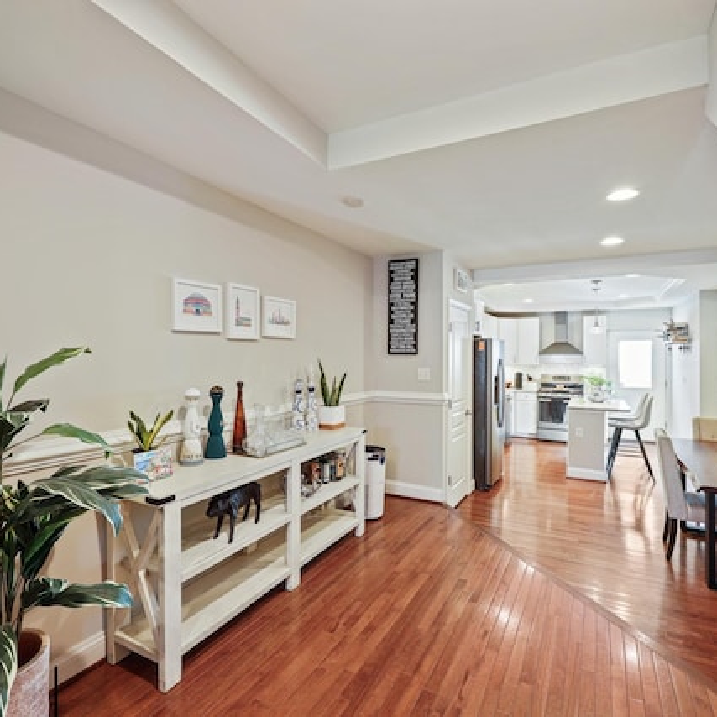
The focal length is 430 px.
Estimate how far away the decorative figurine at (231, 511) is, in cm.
216.2
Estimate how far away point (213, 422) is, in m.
2.307
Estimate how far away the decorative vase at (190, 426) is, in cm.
218.8
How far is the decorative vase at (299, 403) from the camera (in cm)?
303.7
